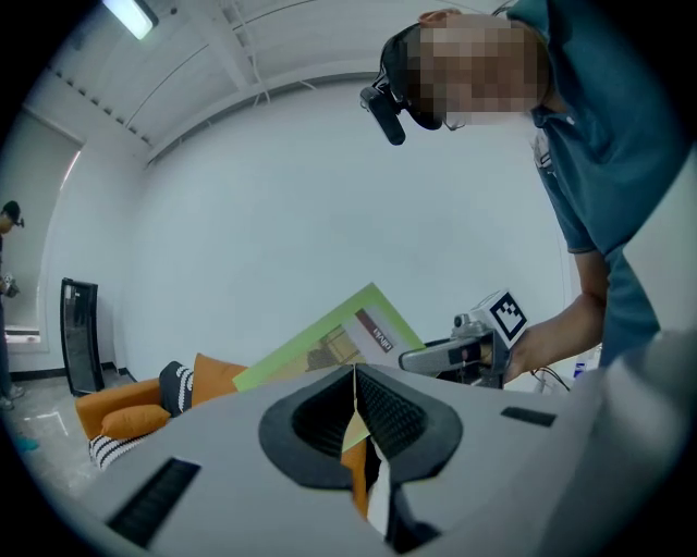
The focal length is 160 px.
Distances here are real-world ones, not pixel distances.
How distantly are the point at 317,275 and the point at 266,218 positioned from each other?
1.346ft

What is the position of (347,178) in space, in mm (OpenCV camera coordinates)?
(-8, -502, 732)

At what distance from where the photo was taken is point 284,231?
28.65 inches

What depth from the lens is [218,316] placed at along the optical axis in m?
0.74

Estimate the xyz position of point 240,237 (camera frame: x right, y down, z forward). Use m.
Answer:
(-0.577, -0.228, 0.758)

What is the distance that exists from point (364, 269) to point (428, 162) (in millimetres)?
691

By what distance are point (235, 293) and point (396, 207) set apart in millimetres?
889

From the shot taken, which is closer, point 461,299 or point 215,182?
point 461,299

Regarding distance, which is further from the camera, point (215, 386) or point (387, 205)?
point (387, 205)

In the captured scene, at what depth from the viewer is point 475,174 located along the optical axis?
0.69 meters

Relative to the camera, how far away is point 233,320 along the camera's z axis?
72.0 cm

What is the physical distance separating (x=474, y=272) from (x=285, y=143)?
49.00 inches

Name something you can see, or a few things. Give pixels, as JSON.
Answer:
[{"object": "book", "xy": [327, 344]}]

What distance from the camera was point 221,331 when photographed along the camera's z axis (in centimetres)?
72.7

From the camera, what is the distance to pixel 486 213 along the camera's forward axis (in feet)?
2.13

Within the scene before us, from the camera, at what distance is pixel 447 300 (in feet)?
2.08

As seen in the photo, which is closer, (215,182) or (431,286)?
(431,286)

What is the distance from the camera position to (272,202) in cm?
75.1
